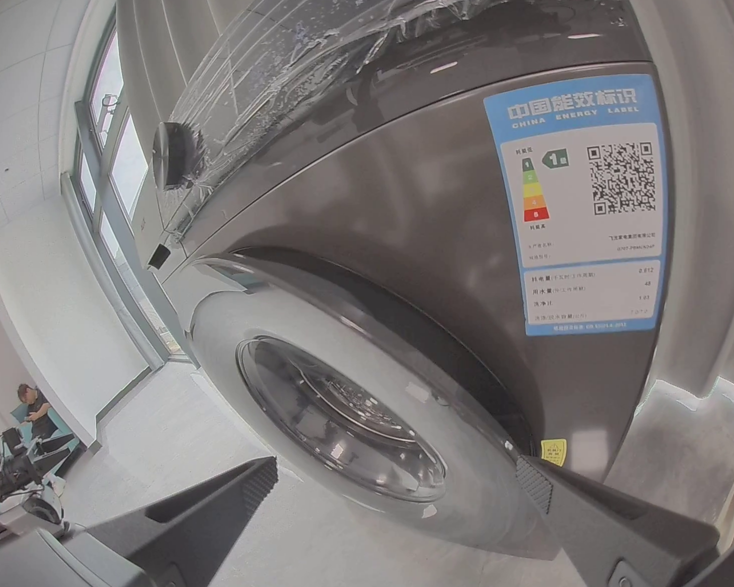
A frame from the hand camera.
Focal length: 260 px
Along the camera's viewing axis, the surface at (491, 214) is 101 millimetres out.
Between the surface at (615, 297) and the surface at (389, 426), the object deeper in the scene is the surface at (389, 426).
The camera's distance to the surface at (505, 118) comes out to 80 millimetres.
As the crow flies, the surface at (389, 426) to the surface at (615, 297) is 422 millimetres.
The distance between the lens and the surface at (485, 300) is 121 millimetres.
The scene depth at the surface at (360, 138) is 112 millimetres.
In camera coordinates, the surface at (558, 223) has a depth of 88 millimetres.
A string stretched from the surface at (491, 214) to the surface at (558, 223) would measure 28 millimetres.
